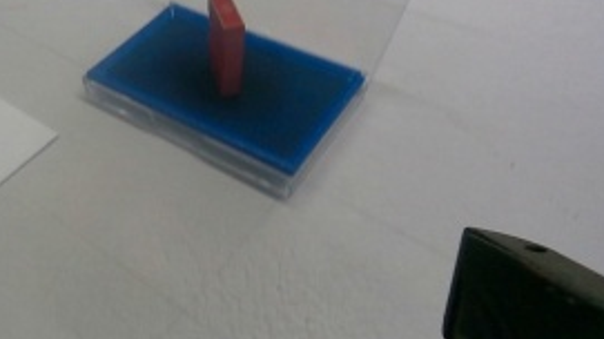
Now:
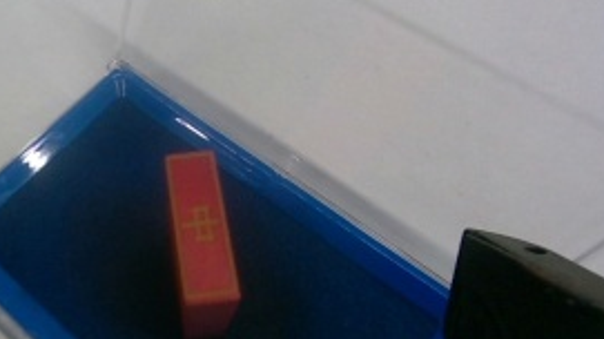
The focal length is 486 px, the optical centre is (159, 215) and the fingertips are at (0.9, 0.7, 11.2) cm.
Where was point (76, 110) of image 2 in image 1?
[150, 23]
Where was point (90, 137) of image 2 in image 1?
[159, 33]
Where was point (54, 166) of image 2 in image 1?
[142, 45]
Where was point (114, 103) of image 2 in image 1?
[169, 20]
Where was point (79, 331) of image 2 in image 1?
[166, 98]
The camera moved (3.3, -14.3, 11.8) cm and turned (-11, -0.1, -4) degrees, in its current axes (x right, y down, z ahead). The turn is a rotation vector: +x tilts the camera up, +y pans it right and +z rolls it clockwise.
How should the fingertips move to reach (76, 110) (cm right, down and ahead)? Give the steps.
Same point in image 1: (150, 23)
Lens distortion: small
Corrected for the turn = (150, 23) rotated by (11, 0.1, 4) degrees = (168, -95)
Parallax in y = -95 − 110 = -205 px
Pixels from centre = -95 − 215 = -310 px
Depth = (focal length × move down − pixels from centre × move ahead) / parallax = (486 × (-14.3) − (-310) × 11.8) / (-205) = (-6949.8 − (-3658)) / (-205) = -3291.8 / (-205) = 16.1 cm
Right of the camera = (x − centre x) × depth / focal length = (76 − 159) × 16.1 / 486 = -2.7 cm
Down from the camera = (y − centre y) × depth / focal length = (110 − 215) × 16.1 / 486 = -3.5 cm
Offset = (right, down, depth) − fingertips = (-2.7, -3.5, 16.1) − (0.9, 0.7, 11.2) = (-3.6, -4.2, 4.9) cm
Is that point where the fingertips would close? no
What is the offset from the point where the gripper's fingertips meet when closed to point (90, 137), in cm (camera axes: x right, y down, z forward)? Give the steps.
Same point in image 1: (159, 33)
Lens distortion: small
Corrected for the turn = (159, 33) rotated by (11, 0.1, 4) degrees = (177, -83)
Parallax in y = -83 − 137 = -220 px
Pixels from centre = -83 − 215 = -298 px
Depth = (focal length × move down − pixels from centre × move ahead) / parallax = (486 × (-14.3) − (-298) × 11.8) / (-220) = (-6949.8 − (-3516.4)) / (-220) = -3433.4 / (-220) = 15.6 cm
Right of the camera = (x − centre x) × depth / focal length = (90 − 159) × 15.6 / 486 = -2.2 cm
Down from the camera = (y − centre y) × depth / focal length = (137 − 215) × 15.6 / 486 = -2.5 cm
Offset = (right, down, depth) − fingertips = (-2.2, -2.5, 15.6) − (0.9, 0.7, 11.2) = (-3.1, -3.2, 4.4) cm
Is that point where the fingertips would close? no
